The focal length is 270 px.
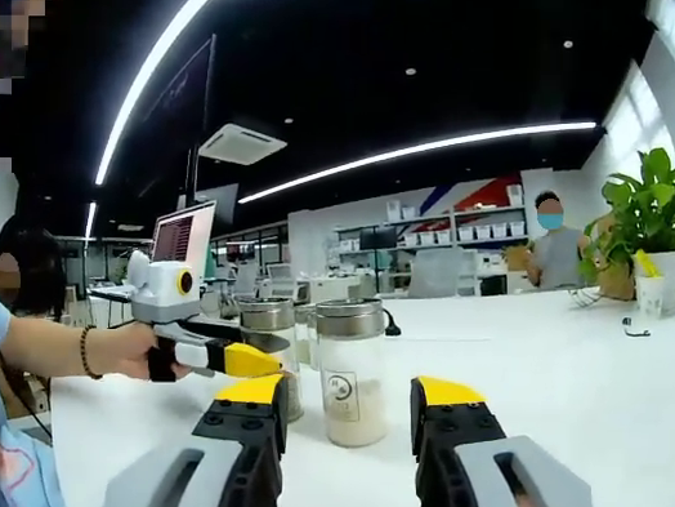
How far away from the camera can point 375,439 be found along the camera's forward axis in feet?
0.61

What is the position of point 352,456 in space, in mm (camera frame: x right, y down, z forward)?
(10, 160, 172)

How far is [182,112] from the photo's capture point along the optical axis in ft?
2.06

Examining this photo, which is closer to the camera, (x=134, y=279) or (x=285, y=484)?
(x=285, y=484)

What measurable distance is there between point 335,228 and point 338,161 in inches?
69.04

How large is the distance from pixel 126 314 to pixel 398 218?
209.23 inches

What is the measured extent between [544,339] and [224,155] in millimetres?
3829

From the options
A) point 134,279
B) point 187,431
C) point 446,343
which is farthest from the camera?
point 446,343

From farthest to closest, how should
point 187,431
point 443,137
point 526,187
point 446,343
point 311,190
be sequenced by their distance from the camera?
point 311,190 > point 526,187 > point 443,137 > point 446,343 > point 187,431

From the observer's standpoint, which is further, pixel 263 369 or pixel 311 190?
pixel 311 190

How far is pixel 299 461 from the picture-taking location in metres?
0.17

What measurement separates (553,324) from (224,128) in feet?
10.60

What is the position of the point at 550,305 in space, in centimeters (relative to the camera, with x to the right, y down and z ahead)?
(63.1, 15.4, 61.4)

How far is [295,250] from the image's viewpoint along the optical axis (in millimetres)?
5714

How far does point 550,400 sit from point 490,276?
2884mm

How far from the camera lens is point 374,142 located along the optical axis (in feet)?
12.11

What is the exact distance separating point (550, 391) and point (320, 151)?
4087mm

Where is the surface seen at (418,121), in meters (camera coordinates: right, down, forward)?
(1.033, -1.725, 3.146)

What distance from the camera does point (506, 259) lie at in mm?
2506

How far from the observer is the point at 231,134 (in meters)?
2.82

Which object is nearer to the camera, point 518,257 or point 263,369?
point 263,369

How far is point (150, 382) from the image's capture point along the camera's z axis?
0.29 metres

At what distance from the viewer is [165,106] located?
705 mm
